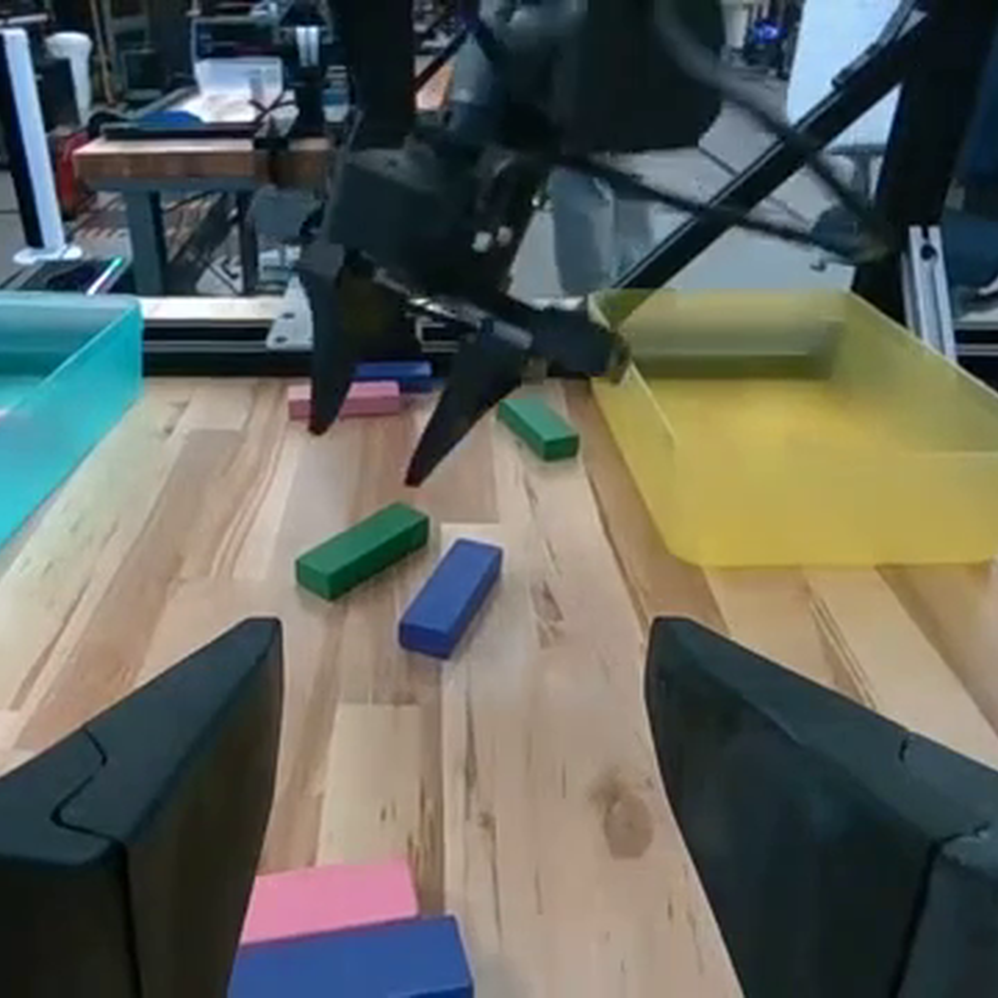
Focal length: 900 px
Q1. Determine whether the pink block is positioned to the right of the gripper in the frame. Answer yes or no.
A1. No

Q2. how far in front of the tool tip is the pink block, along the approach
In inches, please.
A2. 4.9 inches

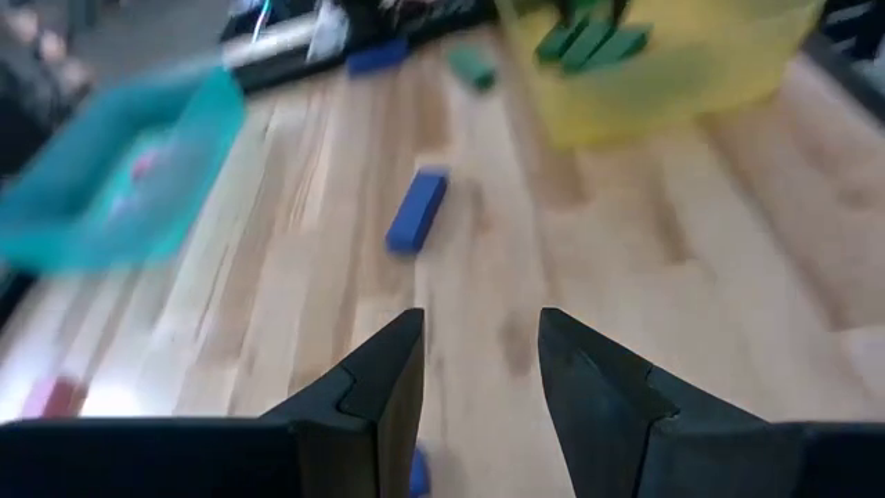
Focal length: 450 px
Q3. Determine whether the blue bar is positioned to the right of the gripper in the frame. Answer yes or no.
A3. No

Q4. how far in front of the tool tip is the blue bar, along the approach
In inches, please.
A4. 9.2 inches

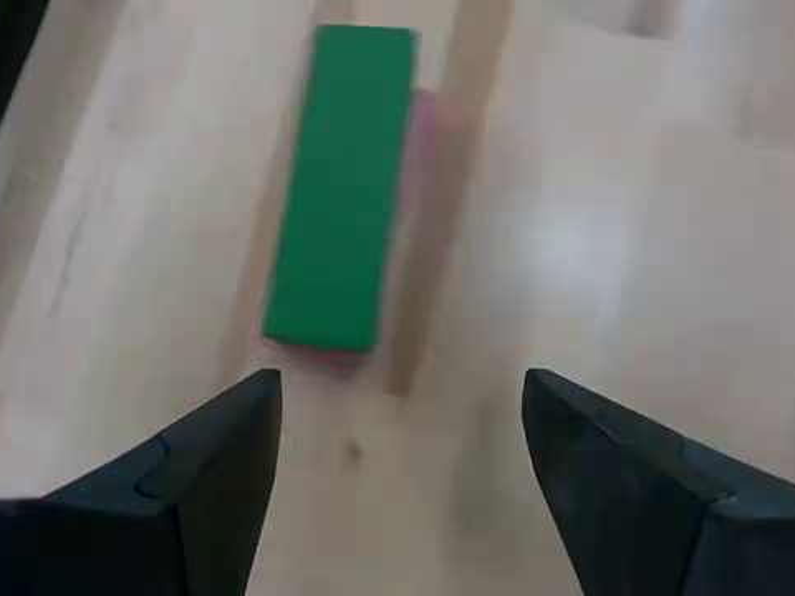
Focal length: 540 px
Q5. Determine whether the green block @ (342, 186) is positioned to the right of the gripper in the frame. Answer yes or no.
A5. No

Q6. how far in front of the tool tip is the green block @ (342, 186), along the approach
In inches, please.
A6. 0.5 inches

